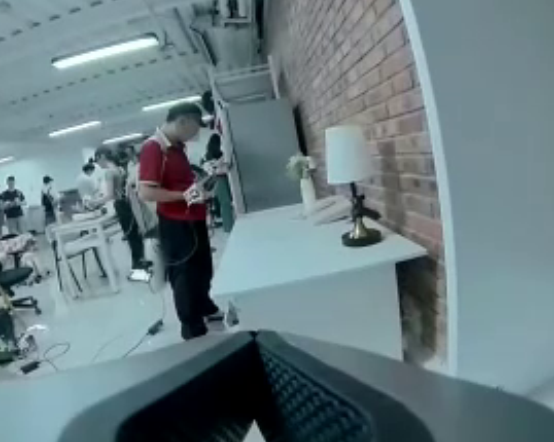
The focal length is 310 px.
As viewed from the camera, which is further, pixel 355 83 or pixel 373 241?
pixel 355 83

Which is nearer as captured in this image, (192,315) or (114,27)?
(192,315)

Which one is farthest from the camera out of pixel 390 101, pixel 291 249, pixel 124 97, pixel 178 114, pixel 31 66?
pixel 124 97

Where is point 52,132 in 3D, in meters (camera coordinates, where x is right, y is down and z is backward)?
(-2.994, -1.119, -3.463)

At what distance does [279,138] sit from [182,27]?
2.374 metres

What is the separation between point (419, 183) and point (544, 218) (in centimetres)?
63.0

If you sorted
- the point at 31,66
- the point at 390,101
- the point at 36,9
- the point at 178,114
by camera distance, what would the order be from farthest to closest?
the point at 31,66 → the point at 36,9 → the point at 178,114 → the point at 390,101

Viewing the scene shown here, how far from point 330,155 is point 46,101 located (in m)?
4.257

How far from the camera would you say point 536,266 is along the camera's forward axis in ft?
0.845

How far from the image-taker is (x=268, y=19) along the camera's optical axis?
2.657 m

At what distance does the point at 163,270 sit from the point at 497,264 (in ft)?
6.235

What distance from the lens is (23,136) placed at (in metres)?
3.339

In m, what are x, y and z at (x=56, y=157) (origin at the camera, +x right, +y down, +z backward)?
(-2.981, -0.803, -3.592)

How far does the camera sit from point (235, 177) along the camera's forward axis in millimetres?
2286

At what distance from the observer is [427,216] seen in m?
0.848

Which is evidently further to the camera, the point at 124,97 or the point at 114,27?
the point at 124,97

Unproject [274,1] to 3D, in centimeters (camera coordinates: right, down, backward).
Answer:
(-0.2, -178.1, -215.6)

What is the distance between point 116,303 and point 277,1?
119.37 inches

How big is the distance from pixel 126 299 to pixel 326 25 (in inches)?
111.49

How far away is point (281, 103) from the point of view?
2212 mm

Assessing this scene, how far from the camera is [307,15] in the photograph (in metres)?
1.442

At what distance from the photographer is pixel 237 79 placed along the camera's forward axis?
2.713 meters

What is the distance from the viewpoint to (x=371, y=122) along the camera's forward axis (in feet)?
3.493
